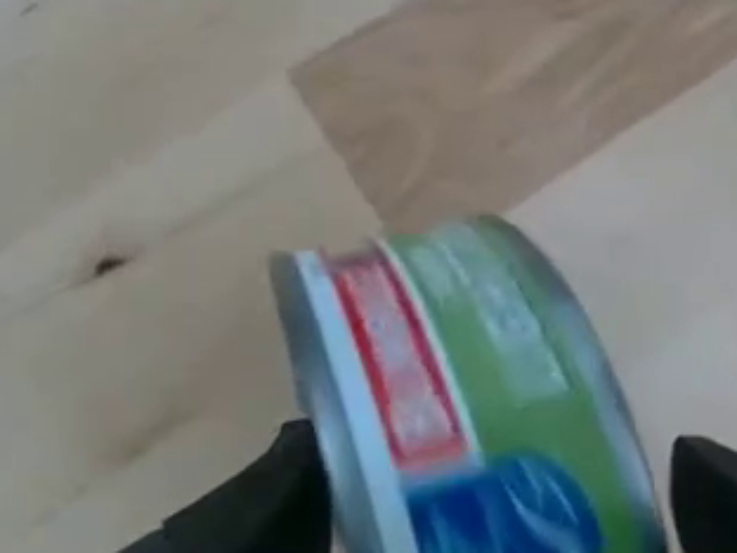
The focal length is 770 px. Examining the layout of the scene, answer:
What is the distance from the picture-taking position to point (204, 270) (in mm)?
155

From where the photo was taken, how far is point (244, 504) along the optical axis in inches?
3.14

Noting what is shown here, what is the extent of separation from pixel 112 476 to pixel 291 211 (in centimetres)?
6.3

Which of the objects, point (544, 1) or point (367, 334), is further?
point (544, 1)

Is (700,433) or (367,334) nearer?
(367,334)

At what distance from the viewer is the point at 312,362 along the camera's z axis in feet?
0.29

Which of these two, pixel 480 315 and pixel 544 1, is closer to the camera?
pixel 480 315

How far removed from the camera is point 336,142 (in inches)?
6.25

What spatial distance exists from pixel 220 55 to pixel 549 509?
0.12 m

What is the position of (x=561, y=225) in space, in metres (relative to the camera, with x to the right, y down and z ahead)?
(0.042, -0.011, 0.163)

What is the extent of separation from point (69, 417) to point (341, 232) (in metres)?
0.06

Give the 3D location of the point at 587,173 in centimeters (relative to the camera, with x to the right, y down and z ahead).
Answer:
(4.8, -2.2, 16.4)

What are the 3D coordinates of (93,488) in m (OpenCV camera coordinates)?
(-0.053, 0.041, 0.151)

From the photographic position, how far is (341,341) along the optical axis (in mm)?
86

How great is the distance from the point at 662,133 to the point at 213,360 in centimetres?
10.8

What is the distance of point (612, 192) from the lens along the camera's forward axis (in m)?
0.17

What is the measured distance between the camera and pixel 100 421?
15.2 cm

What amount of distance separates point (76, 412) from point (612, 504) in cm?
11.0

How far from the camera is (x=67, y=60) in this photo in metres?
0.15

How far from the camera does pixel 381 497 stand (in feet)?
0.25
